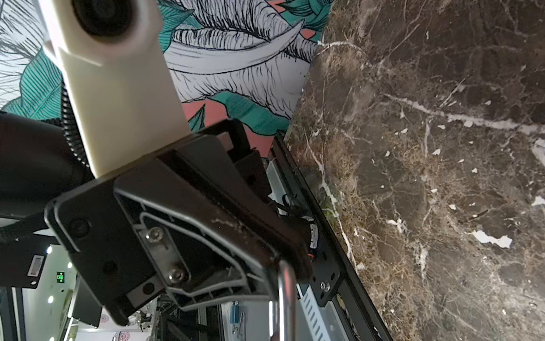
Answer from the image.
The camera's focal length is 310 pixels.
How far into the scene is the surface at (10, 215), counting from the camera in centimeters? Close to 17.8 centimeters.
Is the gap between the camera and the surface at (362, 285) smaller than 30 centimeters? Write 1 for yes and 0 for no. 0
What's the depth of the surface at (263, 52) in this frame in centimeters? 65.7 centimeters, roughly.
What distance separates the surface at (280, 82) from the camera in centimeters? Around 69.3 centimeters.
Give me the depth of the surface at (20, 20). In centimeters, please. Depth: 54.6 centimeters.
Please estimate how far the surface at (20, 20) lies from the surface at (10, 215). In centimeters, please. ~51.8 centimeters
